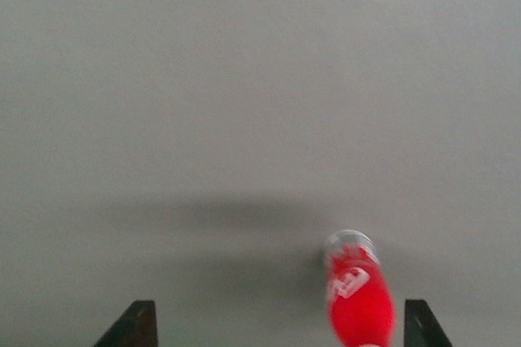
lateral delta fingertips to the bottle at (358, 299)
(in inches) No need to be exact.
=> 2 in right.
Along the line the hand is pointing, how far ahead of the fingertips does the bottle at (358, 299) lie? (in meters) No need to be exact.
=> Around 0.14 m.
